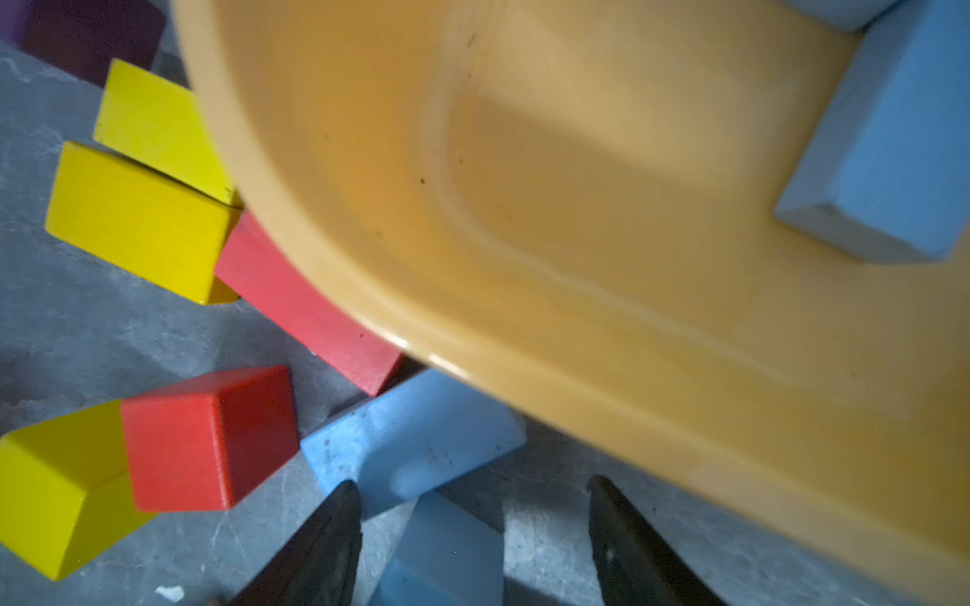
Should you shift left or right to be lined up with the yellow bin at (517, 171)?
right
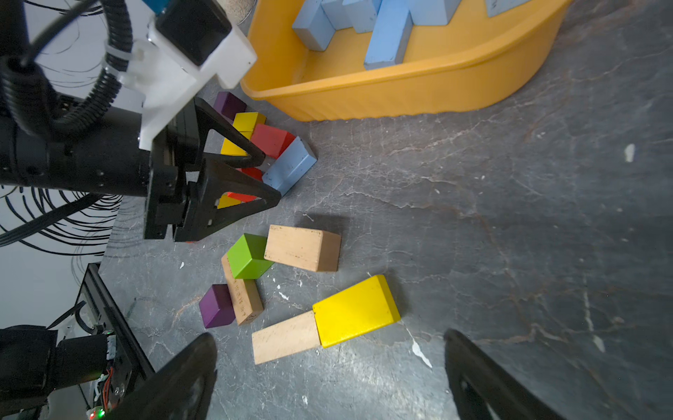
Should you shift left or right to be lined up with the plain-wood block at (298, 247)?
left
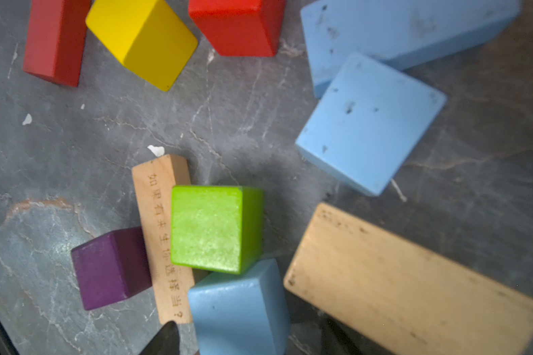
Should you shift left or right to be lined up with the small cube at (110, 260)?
left
